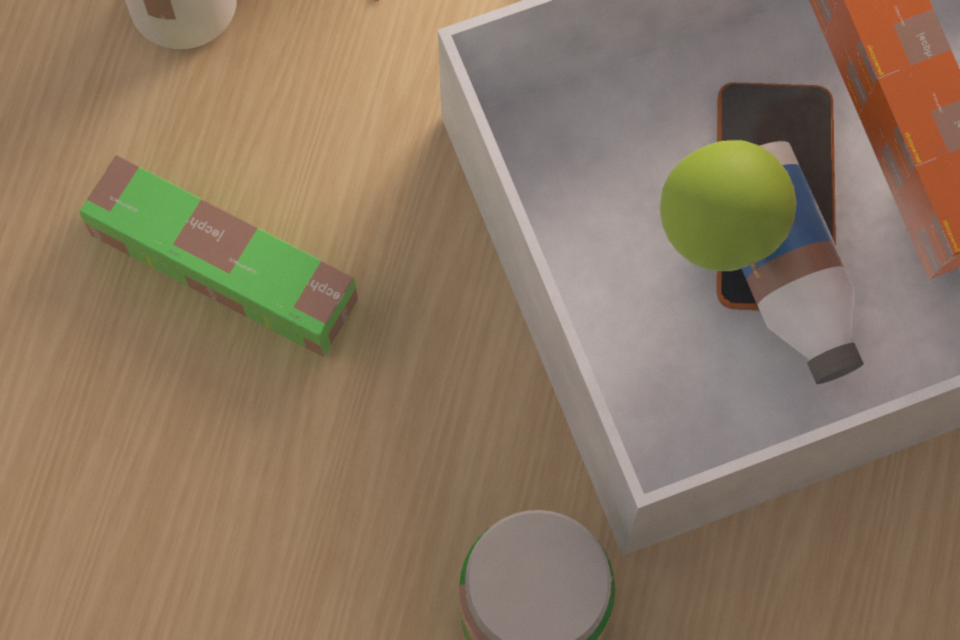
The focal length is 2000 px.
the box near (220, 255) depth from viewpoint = 118 cm
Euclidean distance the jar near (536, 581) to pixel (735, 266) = 21 cm
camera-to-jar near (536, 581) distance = 106 cm
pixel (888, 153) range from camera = 113 cm
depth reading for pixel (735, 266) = 112 cm
